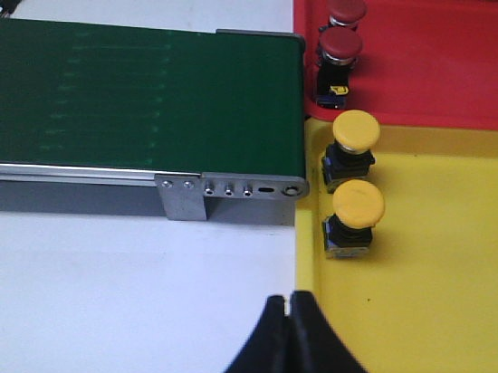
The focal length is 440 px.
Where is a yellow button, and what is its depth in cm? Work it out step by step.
Location: (357, 201)
Edge pixels: (333, 204), (384, 204)
Span in pixels = 384 - 333 = 51 px
Physical span ≈ 3.6 cm
Distance = focal length × physical span / span in pixels = 440 × 3.6 / 51 = 31.1 cm
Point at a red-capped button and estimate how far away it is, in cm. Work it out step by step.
Location: (340, 43)
Edge pixels: (320, 43), (361, 43)
Span in pixels = 361 - 320 = 41 px
Physical span ≈ 3.7 cm
Distance = focal length × physical span / span in pixels = 440 × 3.7 / 41 = 39.7 cm
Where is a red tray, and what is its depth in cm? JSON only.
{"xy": [464, 63], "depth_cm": 49.9}
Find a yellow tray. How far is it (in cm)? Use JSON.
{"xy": [457, 311], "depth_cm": 35.7}
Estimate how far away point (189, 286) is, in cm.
35.5
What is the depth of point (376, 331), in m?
0.345
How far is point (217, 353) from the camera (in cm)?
33.1
